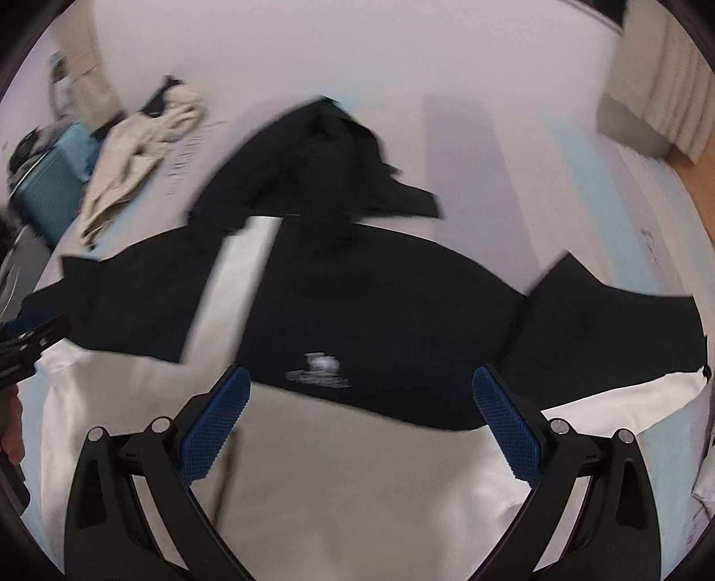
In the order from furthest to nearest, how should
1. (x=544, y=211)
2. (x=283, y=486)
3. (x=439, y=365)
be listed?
1. (x=544, y=211)
2. (x=439, y=365)
3. (x=283, y=486)

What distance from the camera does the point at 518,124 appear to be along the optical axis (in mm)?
457

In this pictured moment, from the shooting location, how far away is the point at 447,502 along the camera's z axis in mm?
155

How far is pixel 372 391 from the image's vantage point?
8.45 inches

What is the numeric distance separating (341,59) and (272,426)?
721mm

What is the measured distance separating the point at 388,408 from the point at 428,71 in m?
0.689

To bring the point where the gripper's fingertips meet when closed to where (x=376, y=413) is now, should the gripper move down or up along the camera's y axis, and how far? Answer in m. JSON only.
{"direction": "down", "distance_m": 0.065}

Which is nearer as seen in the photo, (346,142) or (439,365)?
(439,365)

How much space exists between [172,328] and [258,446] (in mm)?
169

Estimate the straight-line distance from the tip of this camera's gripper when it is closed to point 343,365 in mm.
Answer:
107

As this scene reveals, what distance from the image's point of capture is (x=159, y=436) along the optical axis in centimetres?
5.3

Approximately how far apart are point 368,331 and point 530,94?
28.21 inches

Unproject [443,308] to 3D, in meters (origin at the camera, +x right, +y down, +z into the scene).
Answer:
(0.076, 0.019, 0.248)

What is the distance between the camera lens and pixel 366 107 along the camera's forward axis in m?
0.500

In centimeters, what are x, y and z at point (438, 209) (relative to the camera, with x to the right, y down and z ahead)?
(10.3, -10.7, 34.8)

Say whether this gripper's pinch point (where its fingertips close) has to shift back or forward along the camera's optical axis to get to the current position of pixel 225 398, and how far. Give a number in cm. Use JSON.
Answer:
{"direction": "back", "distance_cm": 4.4}

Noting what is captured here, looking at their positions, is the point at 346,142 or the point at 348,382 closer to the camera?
the point at 348,382

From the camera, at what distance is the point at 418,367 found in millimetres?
222

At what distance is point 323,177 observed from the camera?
0.333 m

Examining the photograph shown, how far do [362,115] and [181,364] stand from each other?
0.538m

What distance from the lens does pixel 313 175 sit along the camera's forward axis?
1.103 ft

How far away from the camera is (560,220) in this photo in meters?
0.329

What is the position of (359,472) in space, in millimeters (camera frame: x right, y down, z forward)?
(-2, 140, 173)

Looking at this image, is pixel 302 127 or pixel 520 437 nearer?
pixel 520 437

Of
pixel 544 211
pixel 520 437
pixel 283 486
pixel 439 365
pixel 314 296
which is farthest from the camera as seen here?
pixel 544 211

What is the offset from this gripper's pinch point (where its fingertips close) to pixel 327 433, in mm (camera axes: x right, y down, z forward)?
(-29, 79, 63)

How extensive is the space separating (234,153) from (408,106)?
15.00 inches
